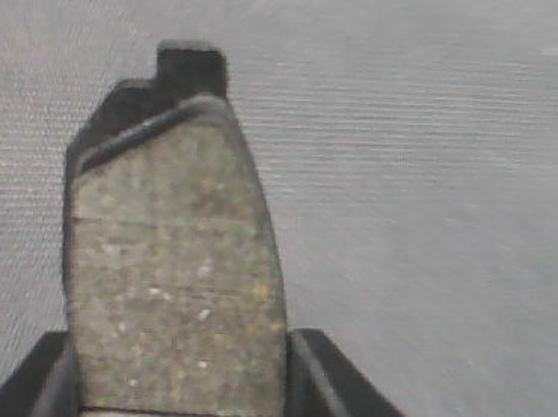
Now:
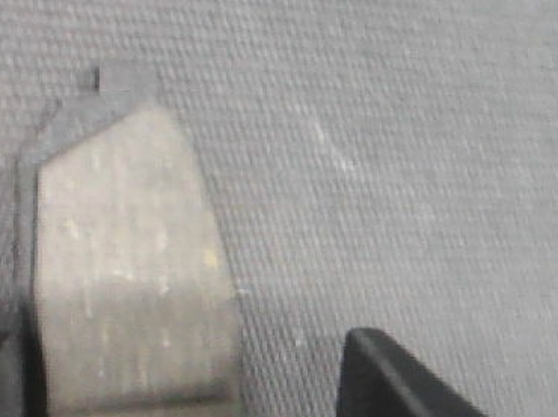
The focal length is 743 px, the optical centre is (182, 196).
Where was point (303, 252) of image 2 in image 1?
hidden
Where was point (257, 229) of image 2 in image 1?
hidden
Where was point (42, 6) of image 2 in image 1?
[74, 77]
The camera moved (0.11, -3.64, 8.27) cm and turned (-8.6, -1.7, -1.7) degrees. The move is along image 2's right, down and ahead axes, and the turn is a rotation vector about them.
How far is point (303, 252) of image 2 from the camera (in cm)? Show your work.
Match in image 1: hidden, so can't triangulate
Depth ≈ 15.6 cm
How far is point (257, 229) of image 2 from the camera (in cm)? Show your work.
Match in image 1: hidden, so can't triangulate
Depth ≈ 15.4 cm
